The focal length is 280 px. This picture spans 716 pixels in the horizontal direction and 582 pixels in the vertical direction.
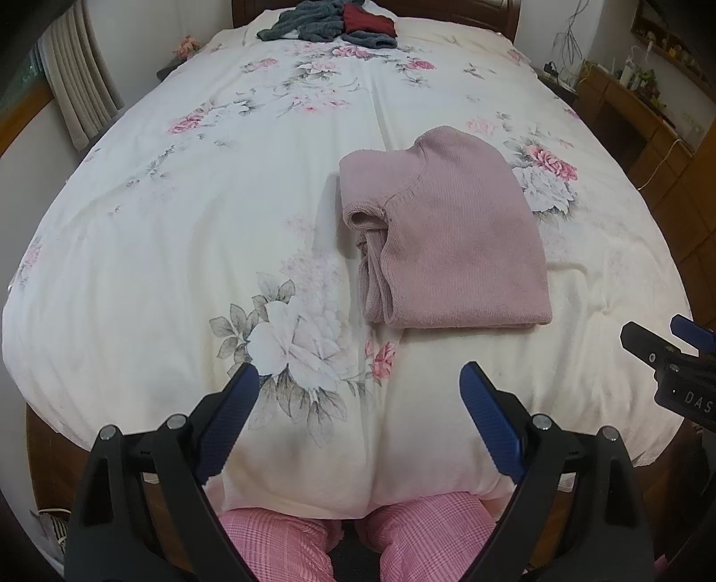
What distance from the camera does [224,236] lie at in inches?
12.28

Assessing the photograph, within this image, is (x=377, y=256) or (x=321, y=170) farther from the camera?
(x=321, y=170)

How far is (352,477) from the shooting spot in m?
0.226

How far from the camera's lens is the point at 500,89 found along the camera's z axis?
59.5cm

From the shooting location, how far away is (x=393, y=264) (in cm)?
26.0

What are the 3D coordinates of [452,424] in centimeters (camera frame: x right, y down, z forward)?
(9.2, 12.8, 24.2)

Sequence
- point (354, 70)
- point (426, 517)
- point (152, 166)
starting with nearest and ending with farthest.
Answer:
point (426, 517), point (152, 166), point (354, 70)

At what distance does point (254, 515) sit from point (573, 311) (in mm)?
452

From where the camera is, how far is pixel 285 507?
21.9 cm

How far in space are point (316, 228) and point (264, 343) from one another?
15.1 centimetres

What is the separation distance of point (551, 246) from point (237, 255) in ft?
1.385

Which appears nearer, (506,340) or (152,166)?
(506,340)

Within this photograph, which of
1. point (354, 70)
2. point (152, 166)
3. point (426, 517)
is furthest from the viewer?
point (354, 70)

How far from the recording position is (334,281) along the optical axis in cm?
29.3

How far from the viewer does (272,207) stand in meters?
0.341

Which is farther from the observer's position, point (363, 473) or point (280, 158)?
point (280, 158)

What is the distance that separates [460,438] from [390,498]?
0.101m

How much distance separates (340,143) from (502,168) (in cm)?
27.2

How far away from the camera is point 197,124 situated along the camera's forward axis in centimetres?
47.2

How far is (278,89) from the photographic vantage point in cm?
54.4

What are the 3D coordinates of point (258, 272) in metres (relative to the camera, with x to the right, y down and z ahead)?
(-0.113, -0.026, 0.292)

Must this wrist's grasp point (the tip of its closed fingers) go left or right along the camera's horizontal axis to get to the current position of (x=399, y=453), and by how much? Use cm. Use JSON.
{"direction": "right", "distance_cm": 4.0}

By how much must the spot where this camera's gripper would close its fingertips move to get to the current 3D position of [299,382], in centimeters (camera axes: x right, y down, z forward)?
(-5.7, 4.7, 11.6)

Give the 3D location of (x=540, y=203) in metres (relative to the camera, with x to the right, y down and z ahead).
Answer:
(0.297, -0.151, 0.363)

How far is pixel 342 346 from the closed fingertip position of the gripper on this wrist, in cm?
13.5

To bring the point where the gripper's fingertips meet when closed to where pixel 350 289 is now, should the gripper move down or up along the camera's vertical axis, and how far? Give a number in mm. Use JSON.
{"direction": "up", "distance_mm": 41}

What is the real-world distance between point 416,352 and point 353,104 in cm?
54.4
